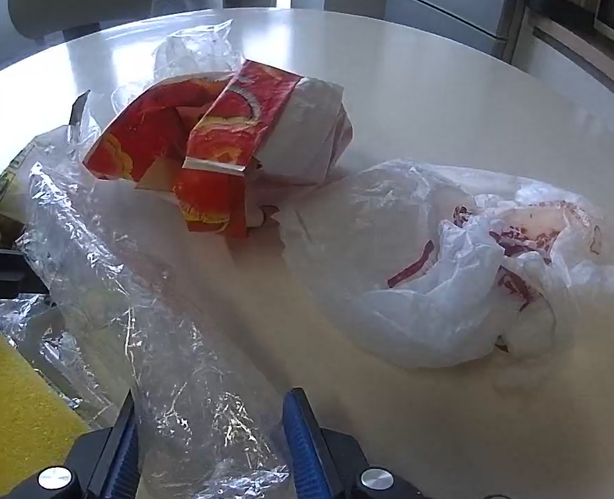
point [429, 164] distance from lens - 251mm
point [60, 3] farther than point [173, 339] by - 898mm
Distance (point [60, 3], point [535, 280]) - 1427mm
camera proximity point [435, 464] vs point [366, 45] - point [435, 464]
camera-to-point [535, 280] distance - 133mm
